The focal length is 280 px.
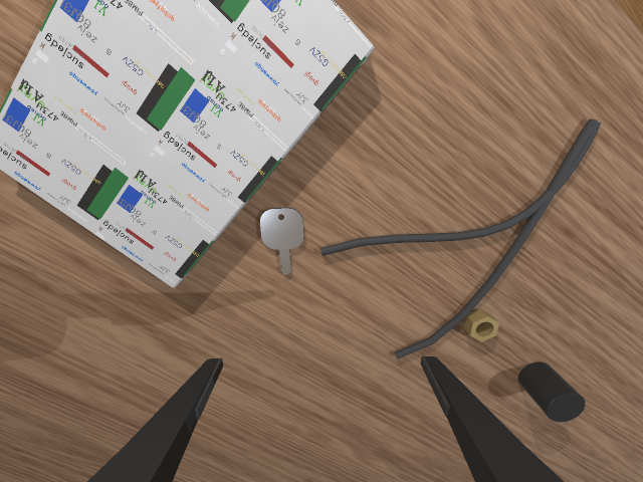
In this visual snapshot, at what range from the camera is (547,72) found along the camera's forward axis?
16.0cm

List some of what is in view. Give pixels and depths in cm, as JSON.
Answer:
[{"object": "book", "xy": [170, 112], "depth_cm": 15.1}, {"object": "nut", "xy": [483, 329], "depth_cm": 21.3}, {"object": "cylinder", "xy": [551, 392], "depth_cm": 20.5}, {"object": "key", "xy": [282, 233], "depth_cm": 18.6}]

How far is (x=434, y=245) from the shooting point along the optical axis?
0.19m

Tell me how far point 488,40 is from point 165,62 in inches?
6.79

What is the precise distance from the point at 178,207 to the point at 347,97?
0.12 metres

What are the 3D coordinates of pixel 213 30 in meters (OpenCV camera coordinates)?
(-0.053, -0.104, 0.139)

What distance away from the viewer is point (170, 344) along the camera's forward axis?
21.7 cm

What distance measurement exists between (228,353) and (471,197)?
0.688ft

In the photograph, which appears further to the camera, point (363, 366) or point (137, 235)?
point (363, 366)

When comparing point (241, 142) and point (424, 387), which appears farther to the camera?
point (424, 387)

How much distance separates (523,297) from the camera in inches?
8.21

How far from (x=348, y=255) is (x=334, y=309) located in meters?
0.04

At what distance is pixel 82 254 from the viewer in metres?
0.19

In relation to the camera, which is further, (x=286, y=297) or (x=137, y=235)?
(x=286, y=297)

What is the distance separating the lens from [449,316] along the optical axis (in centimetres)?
21.3

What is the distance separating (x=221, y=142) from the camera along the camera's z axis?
6.15 inches

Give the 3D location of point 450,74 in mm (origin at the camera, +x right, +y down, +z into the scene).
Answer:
(73, -94, 160)

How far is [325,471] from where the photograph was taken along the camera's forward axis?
0.27m
